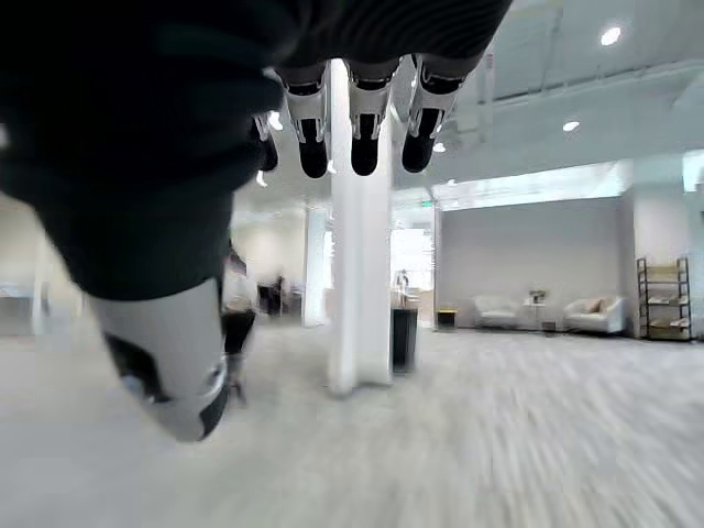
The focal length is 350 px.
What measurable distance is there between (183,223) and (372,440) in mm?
1574

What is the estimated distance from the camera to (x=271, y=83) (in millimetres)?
61

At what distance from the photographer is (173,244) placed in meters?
0.062

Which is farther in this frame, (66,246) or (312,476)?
(312,476)

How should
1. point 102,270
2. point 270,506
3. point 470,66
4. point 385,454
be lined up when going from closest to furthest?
point 102,270, point 470,66, point 270,506, point 385,454

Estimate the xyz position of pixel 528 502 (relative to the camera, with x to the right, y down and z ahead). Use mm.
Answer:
(605, 698, 1096)

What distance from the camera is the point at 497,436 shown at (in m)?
1.590

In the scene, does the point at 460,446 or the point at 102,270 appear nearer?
the point at 102,270

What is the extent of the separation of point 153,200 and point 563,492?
1.532 metres

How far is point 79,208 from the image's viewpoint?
0.184 ft

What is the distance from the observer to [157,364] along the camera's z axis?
80 mm

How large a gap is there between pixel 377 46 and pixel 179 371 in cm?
8.9

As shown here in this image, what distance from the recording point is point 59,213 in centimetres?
5.9

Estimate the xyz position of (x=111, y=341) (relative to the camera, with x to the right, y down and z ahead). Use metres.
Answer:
(-0.050, 0.014, 0.078)

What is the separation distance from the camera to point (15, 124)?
79mm

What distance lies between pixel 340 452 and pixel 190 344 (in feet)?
4.656

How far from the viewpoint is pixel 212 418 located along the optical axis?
115mm
